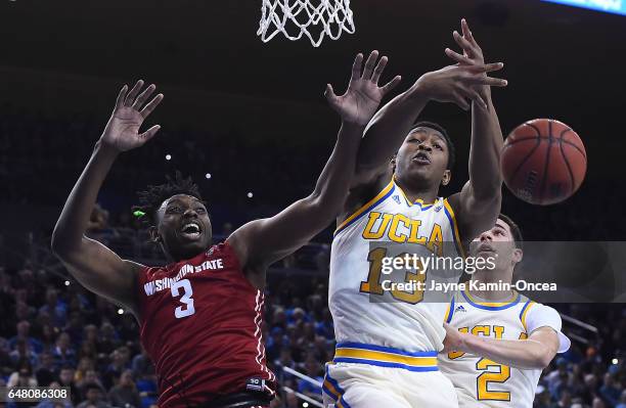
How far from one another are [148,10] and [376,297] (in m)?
12.1

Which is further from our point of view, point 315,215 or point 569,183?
point 569,183

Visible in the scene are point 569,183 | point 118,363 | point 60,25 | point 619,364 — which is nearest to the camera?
point 569,183

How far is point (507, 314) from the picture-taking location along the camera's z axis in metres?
5.25

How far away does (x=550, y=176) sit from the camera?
4598 mm

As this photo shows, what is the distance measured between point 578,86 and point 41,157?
33.9ft

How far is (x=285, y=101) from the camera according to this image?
19719mm

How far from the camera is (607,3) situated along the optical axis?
1230cm

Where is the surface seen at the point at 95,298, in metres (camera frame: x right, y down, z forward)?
(-2.75, 1.19, 11.88)

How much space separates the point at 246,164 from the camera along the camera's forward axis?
711 inches

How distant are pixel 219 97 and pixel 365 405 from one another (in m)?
15.7

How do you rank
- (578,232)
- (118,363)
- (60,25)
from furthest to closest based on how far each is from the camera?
(578,232)
(60,25)
(118,363)

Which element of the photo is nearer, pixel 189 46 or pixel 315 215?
pixel 315 215

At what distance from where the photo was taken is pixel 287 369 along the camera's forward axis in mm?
9719

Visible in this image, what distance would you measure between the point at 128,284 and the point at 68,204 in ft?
1.60

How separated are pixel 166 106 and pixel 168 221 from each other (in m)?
14.7

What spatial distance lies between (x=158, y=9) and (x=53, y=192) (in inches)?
138

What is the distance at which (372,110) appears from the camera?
367cm

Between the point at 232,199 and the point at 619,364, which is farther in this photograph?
the point at 232,199

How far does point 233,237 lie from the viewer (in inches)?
165

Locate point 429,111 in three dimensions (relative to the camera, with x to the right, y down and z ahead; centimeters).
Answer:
(241, -191, 1948)

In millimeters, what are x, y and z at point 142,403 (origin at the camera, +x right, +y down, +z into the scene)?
(-1677, 1964, 9242)

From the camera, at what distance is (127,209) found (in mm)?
15727
